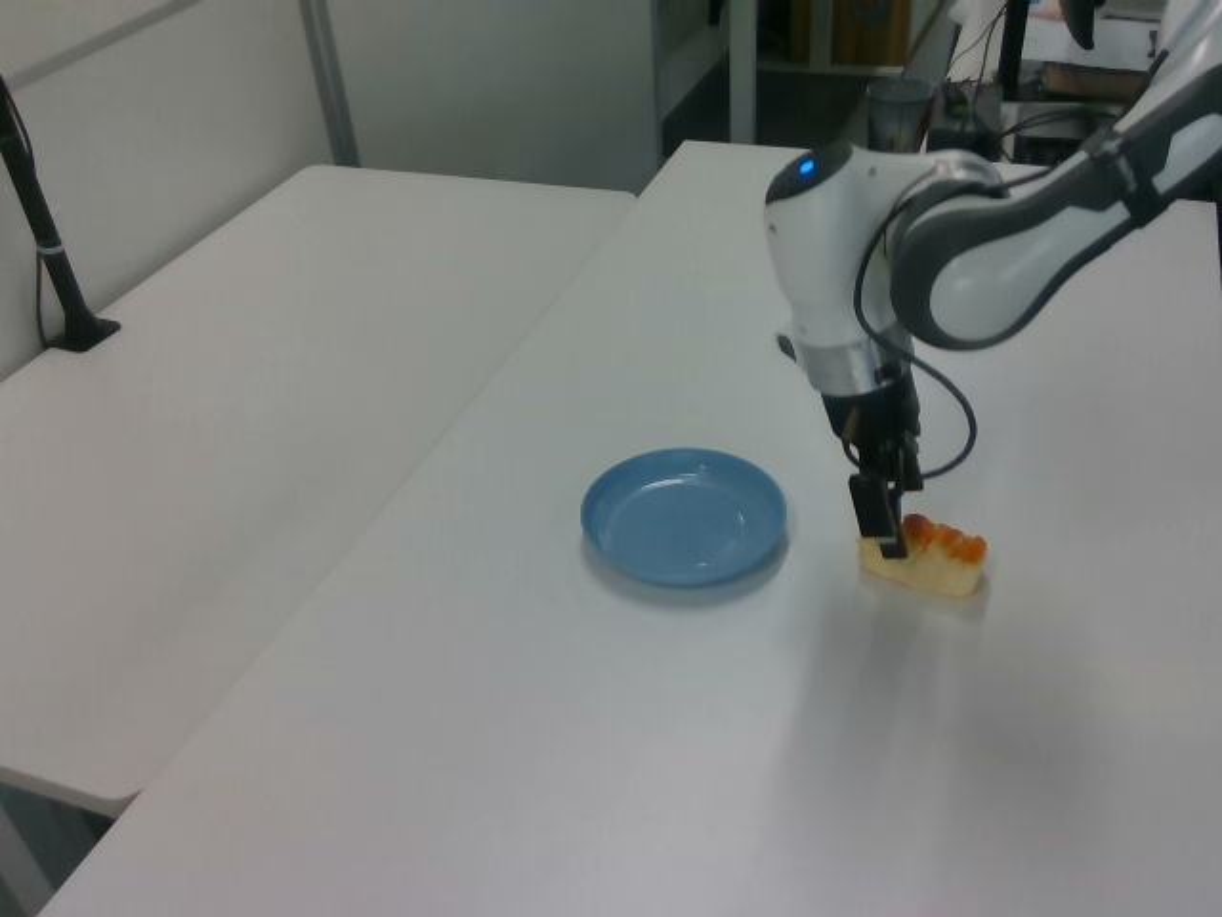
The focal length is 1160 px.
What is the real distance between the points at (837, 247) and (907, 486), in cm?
30.4
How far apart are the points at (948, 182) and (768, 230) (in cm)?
13.2
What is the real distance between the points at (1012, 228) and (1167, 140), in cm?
10.5
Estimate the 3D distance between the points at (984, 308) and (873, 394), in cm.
17.1
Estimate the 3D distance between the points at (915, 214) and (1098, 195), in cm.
12.1
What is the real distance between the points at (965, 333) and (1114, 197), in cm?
12.3
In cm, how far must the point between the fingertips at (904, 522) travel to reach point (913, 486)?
4.4
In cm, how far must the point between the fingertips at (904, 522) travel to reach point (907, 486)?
4.4
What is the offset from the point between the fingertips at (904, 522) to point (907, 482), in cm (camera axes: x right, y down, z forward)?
1.0, -3.5, 2.6
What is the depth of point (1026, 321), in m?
0.792
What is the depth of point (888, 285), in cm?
88.4
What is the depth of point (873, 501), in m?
0.948
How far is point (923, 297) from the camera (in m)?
0.779
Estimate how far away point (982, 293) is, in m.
0.763
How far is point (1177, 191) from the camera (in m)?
0.748
